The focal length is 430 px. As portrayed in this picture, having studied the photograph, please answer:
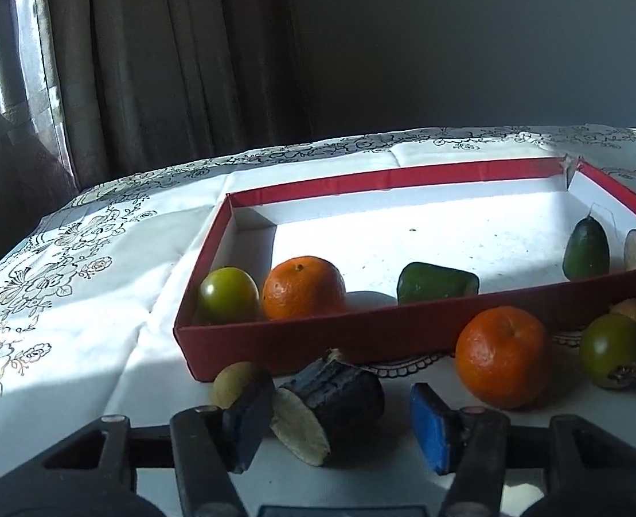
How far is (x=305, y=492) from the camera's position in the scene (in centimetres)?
14.2

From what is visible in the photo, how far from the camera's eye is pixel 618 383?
0.145 meters

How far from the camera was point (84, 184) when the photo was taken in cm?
65.7

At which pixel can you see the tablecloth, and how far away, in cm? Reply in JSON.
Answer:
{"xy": [69, 291], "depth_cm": 31.4}

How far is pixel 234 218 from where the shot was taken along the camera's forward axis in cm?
34.9

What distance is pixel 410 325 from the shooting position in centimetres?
18.6

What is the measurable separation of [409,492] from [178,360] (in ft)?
0.470

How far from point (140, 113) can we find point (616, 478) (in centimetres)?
82.1

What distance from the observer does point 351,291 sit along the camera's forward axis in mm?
256

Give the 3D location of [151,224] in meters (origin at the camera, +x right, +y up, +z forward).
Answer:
(-0.172, 0.037, 0.419)

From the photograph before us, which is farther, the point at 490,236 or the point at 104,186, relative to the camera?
the point at 104,186

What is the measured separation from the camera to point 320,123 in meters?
1.327

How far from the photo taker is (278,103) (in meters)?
1.225

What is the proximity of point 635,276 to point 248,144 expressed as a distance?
1.041 metres

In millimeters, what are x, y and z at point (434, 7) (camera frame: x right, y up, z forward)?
(334, 760, 1092)

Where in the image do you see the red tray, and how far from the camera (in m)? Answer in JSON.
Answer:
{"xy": [413, 326], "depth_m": 0.186}

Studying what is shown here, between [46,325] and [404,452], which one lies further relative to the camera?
[46,325]

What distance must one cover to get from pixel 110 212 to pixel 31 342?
26.1cm

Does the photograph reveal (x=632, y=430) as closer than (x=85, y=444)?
No
